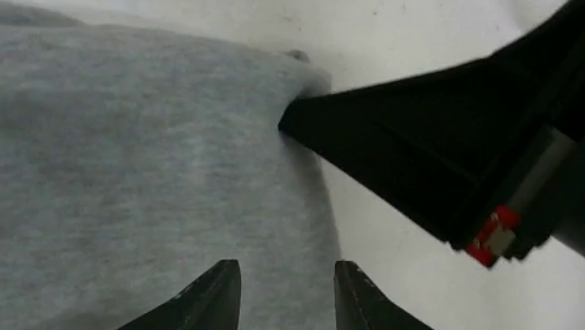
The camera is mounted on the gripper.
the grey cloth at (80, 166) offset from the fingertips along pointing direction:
31 mm
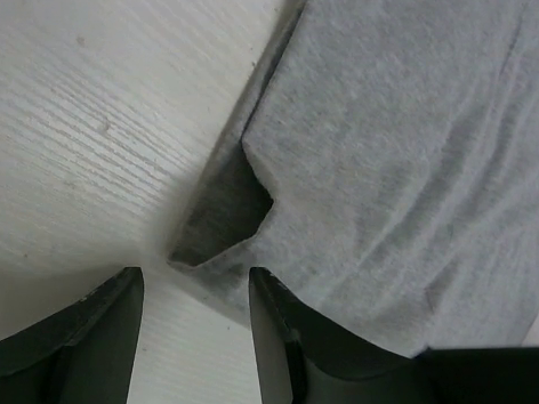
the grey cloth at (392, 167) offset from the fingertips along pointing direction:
88 mm
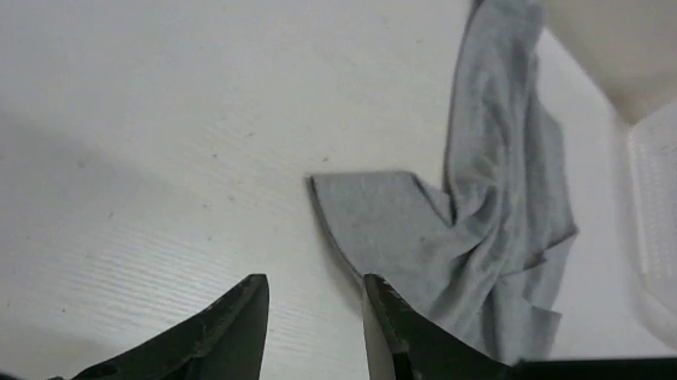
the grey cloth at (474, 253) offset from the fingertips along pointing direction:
143 mm
